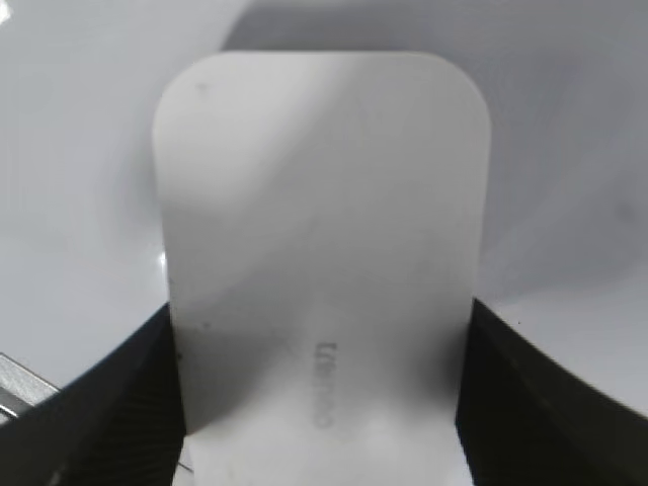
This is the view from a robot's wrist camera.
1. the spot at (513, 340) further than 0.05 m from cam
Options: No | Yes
Yes
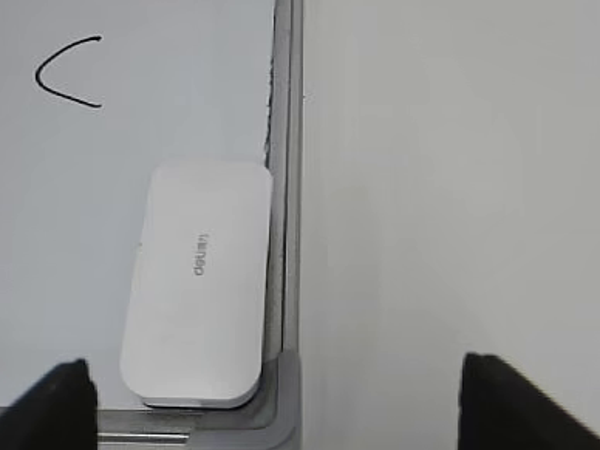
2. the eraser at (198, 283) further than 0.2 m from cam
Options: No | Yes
Yes
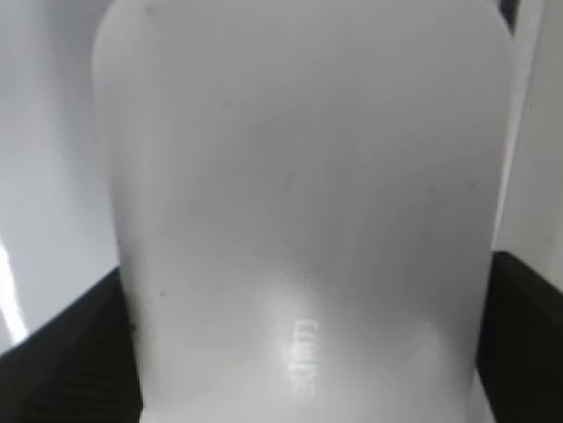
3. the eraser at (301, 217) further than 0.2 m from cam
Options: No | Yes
No
